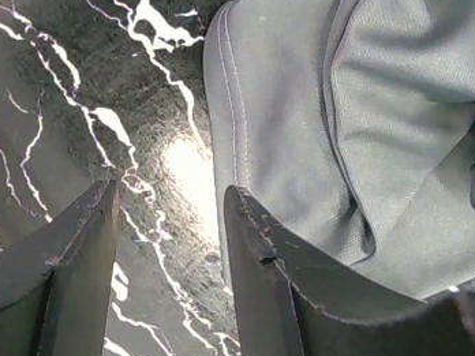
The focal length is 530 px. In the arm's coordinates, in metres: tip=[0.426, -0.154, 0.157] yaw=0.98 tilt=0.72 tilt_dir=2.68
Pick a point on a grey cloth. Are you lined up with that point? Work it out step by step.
Grey cloth: at (411, 79)
Where the gripper would land if it went straight down: (204, 124)
Error right in the image ≈ 0.093 m
Error up in the image ≈ 0.029 m
Image right, in the arm's axes = (cos(yaw), sin(yaw)) = (cos(0.98), sin(0.98)) = (0.557, 0.830)
Image up, in the arm's axes = (-sin(yaw), cos(yaw)) = (-0.830, 0.557)
Move = error right · image right + error up · image up = 0.093 · (0.557, 0.830) + 0.029 · (-0.830, 0.557) = (0.028, 0.093) m
New position = tip + move = (0.426, -0.154) + (0.028, 0.093) = (0.454, -0.061) m
Distance to move = √(0.028² + 0.093²) = 0.097 m
Lined up (within 0.02 m)? 0.097 ≥ 0.02, so no
